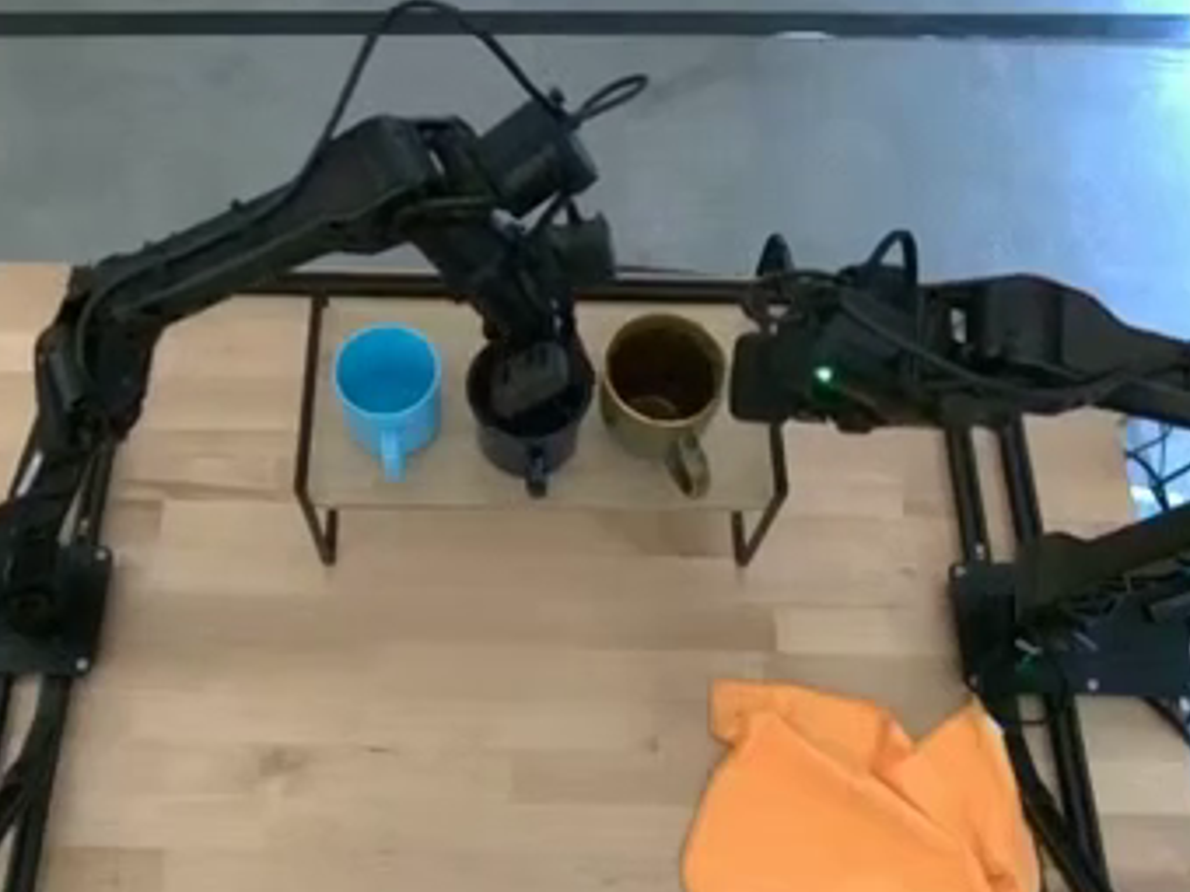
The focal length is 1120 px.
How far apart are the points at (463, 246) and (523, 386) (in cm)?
10.2
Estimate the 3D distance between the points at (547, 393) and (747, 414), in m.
0.144
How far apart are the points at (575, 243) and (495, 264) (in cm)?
5.9
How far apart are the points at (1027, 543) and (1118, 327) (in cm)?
34.5
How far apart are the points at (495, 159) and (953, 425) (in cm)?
33.4
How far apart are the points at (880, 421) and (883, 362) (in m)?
0.086
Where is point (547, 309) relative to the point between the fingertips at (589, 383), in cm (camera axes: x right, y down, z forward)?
-3.6, -4.5, -8.9
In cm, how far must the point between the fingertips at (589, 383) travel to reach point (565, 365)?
11.0
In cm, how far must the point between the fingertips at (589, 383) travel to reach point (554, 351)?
11.8
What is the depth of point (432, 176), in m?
0.685
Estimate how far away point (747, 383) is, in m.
0.779
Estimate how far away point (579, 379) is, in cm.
86.1
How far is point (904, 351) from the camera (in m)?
0.673
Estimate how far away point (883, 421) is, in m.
0.750
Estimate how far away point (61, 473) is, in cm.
81.6
